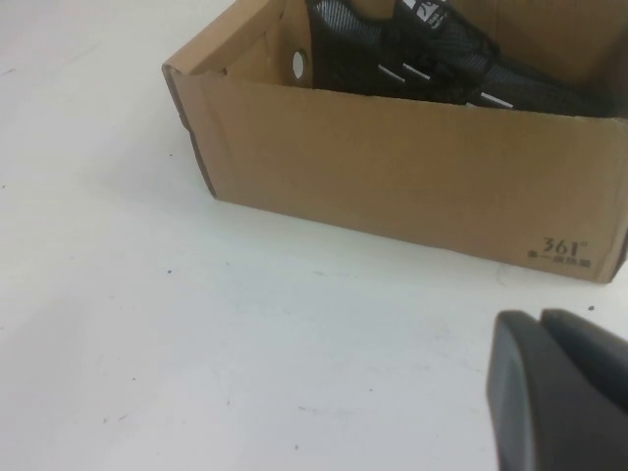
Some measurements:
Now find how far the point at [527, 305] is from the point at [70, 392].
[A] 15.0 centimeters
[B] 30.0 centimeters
B
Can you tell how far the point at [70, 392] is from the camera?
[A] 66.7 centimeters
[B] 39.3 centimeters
B
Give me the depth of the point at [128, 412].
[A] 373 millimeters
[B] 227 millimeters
A
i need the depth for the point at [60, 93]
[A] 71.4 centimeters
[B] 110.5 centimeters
A
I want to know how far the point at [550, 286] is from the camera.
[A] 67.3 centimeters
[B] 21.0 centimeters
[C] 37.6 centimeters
C
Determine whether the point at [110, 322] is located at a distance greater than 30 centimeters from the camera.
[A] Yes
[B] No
A
